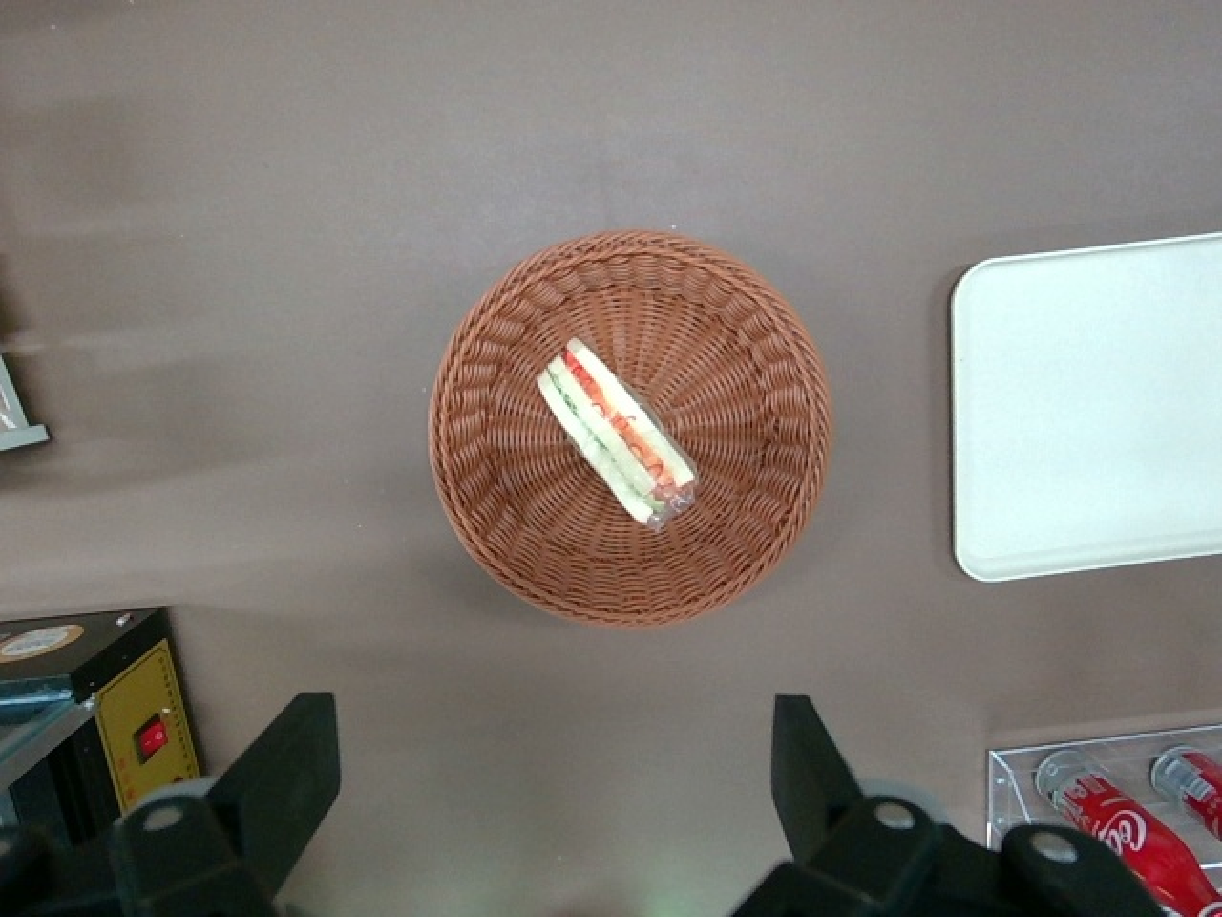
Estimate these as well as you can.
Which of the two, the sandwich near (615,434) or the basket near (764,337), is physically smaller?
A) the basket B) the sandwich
B)

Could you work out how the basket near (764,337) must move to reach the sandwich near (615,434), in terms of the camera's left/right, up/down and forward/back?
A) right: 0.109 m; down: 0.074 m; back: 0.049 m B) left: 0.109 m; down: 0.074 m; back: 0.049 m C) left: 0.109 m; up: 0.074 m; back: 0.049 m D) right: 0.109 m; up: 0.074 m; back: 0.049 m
B)

